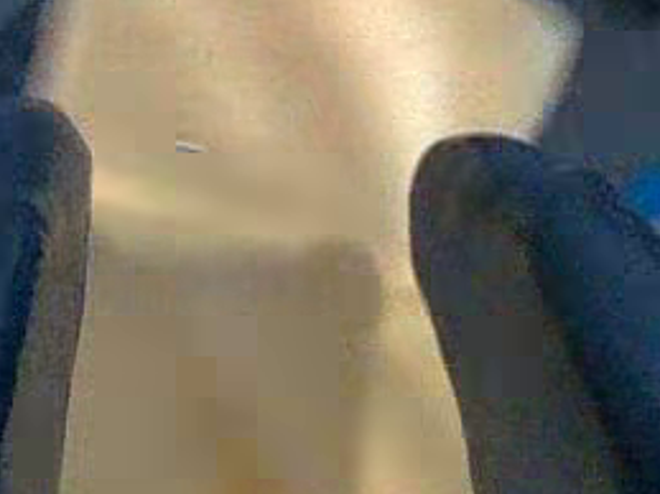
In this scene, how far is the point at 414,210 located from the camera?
0.366 ft

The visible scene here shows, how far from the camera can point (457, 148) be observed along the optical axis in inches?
3.99

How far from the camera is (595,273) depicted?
7.3 centimetres

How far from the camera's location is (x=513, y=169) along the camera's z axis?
9.0 centimetres

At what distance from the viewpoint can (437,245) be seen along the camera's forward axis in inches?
4.02

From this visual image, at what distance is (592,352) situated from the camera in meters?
0.068

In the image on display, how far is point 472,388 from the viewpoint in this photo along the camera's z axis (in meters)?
0.090

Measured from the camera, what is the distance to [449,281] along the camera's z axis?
0.318ft
